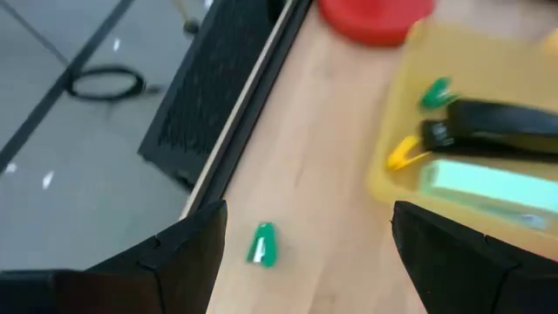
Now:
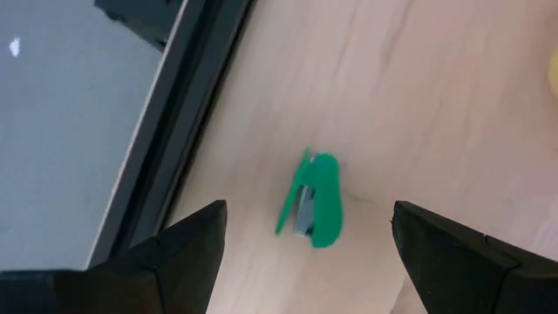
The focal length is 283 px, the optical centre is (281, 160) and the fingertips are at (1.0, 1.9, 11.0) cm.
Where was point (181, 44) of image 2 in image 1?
[209, 178]
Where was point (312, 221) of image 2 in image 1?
[263, 254]
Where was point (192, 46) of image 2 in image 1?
[212, 182]
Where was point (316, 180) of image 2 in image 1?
[265, 235]
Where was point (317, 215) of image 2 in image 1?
[266, 252]
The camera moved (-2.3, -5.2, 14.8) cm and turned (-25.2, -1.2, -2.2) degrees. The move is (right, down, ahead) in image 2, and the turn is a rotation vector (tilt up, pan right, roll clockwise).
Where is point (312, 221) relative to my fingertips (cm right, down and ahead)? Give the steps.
In image 1: (263, 254)
Lens distortion: small
Without the rotation = (263, 254) rotated by (25.2, 1.2, 2.2) degrees = (269, 126)
Parallax in y = 126 - 221 = -95 px
Pixels from centre = 126 - 160 = -34 px
Depth = (focal length × move down - pixels from centre × move ahead) / parallax = (283 × (-5.2) - (-34) × 14.8) / (-95) = (-1471.6 - (-503.2)) / (-95) = -968.4 / (-95) = 10.2 cm
Right of the camera = (x - centre x) × depth / focal length = (312 - 281) × 10.2 / 283 = 1.1 cm
Down from the camera = (y - centre y) × depth / focal length = (221 - 160) × 10.2 / 283 = 2.2 cm
From the fingertips = (right, down, depth) - fingertips = (1.1, 2.2, 10.2) - (1.0, 1.9, 11.0) = (0.1, 0.3, -0.8) cm
Would the fingertips close on that exact spot? yes
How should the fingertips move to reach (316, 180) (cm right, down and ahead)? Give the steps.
In image 1: (265, 235)
Lens distortion: small
Without the rotation = (265, 235) rotated by (25.2, 1.2, 2.2) degrees = (271, 108)
Parallax in y = 108 - 180 = -72 px
Pixels from centre = 108 - 160 = -52 px
Depth = (focal length × move down - pixels from centre × move ahead) / parallax = (283 × (-5.2) - (-52) × 14.8) / (-72) = (-1471.6 - (-769.6)) / (-72) = -702 / (-72) = 9.8 cm
Right of the camera = (x - centre x) × depth / focal length = (316 - 281) × 9.8 / 283 = 1.2 cm
Down from the camera = (y - centre y) × depth / focal length = (180 - 160) × 9.8 / 283 = 0.7 cm
From the fingertips = (right, down, depth) - fingertips = (1.2, 0.7, 9.8) - (1.0, 1.9, 11.0) = (0.2, -1.2, -1.2) cm
Would the fingertips close on that exact spot? maybe
